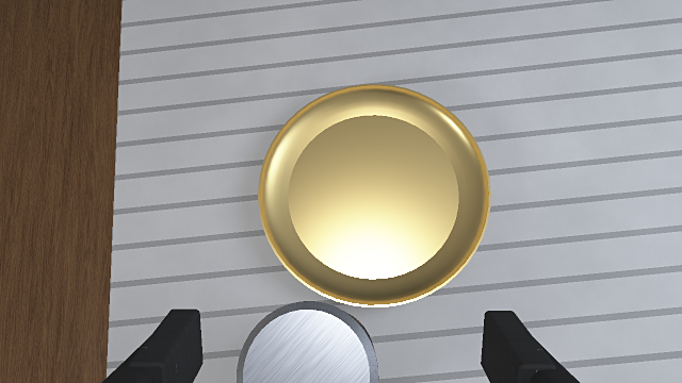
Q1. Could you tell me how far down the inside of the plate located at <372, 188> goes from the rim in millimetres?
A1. 13

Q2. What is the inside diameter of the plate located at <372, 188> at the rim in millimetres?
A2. 167

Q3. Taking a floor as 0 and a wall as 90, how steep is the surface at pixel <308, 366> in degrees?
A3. 0

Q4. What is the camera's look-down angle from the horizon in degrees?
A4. 74

